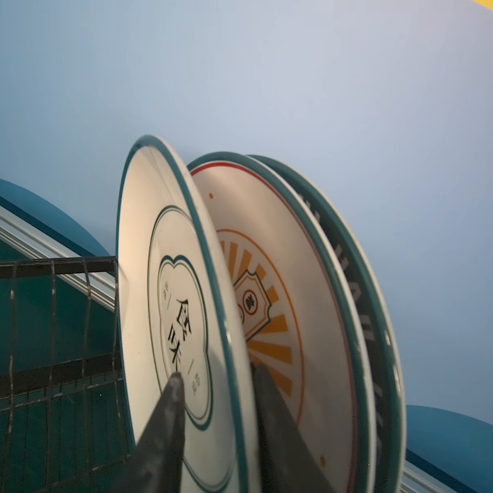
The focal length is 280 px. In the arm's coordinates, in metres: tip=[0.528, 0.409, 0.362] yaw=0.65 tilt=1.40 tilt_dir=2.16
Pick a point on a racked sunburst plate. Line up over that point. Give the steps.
Racked sunburst plate: pixel (295, 302)
Where the gripper would land: (207, 383)
Offset right in the picture ≈ 0.034 m
Offset up in the picture ≈ 0.030 m
Picture right, in the arm's axes = (cos(yaw), sin(yaw)) = (cos(0.65), sin(0.65)) = (0.796, 0.605)
Picture up, in the arm's axes = (-sin(yaw), cos(yaw)) = (-0.605, 0.796)
Move = offset right × picture right + offset up × picture up = 0.034 × (0.796, 0.605) + 0.030 × (-0.605, 0.796) = (0.009, 0.044) m
Target = tip + move = (0.528, 0.409) + (0.009, 0.044) = (0.537, 0.453) m
Length of the move = √(0.009² + 0.044²) = 0.045 m
Lined up to begin with (within 0.02 m)? 0.045 ≥ 0.02, so no
